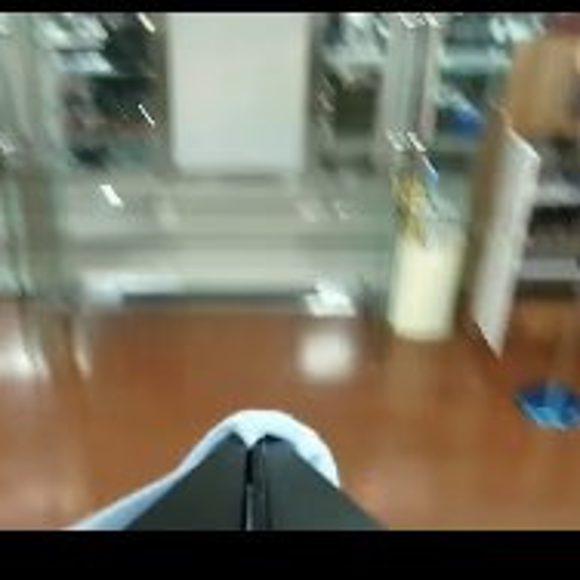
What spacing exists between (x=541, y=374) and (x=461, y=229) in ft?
0.996

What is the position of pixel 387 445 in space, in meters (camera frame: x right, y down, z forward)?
(0.147, 0.236, 1.075)

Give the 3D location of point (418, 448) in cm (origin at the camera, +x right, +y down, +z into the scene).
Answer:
(19.2, 23.9, 107.2)

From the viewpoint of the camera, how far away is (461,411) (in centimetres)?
115.7

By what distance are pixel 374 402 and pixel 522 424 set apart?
0.758 feet

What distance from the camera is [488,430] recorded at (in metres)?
1.118

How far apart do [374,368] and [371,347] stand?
0.238ft

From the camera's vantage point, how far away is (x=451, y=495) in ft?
3.228

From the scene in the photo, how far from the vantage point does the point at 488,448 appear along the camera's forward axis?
107.8 centimetres

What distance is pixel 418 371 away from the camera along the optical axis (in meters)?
1.261

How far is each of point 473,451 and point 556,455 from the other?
12.1cm

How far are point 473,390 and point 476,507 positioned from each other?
286 millimetres

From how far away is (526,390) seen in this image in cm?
122.1

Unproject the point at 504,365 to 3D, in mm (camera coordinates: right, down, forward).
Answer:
(382, 136, 1290)

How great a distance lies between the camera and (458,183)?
53.95 inches

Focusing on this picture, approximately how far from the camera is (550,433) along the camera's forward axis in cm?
111.7

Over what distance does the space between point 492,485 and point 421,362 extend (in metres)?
0.323

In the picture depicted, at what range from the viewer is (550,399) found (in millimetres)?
1195
